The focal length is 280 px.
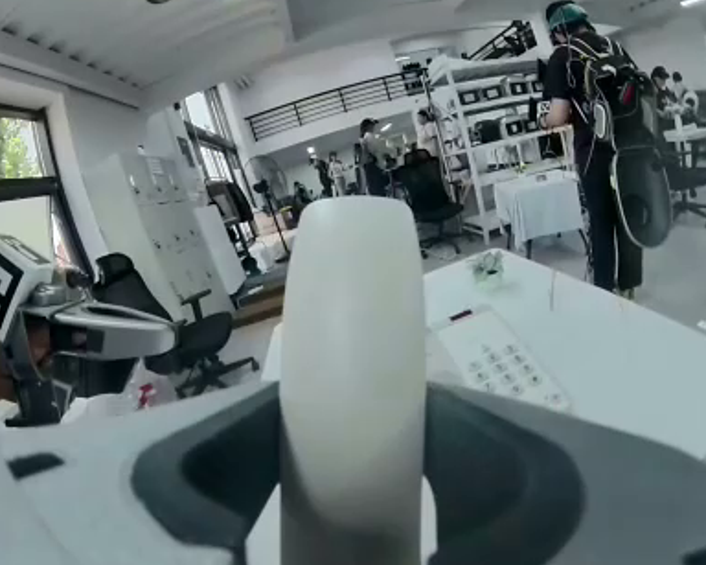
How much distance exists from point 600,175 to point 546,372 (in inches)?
50.49

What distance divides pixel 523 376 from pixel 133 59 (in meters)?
3.502

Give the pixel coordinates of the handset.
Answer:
(357, 409)

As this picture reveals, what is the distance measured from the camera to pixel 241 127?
4.359 metres

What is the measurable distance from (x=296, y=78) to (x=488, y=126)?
3.558 meters

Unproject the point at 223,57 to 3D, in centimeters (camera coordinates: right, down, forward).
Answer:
(-142.6, -237.4, 228.0)

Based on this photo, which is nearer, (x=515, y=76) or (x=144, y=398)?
(x=144, y=398)

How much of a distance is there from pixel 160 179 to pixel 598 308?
289.4cm

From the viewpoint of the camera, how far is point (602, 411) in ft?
0.829

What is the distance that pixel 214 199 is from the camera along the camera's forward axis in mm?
3879

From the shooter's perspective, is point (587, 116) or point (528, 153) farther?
point (528, 153)

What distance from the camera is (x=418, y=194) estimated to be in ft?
9.580

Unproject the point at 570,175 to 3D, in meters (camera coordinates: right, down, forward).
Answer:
(1.701, -0.797, 1.719)

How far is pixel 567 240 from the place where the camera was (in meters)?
2.208

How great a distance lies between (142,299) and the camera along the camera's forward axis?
1618 millimetres

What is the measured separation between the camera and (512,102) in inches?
91.99

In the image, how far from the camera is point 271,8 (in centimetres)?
183.2
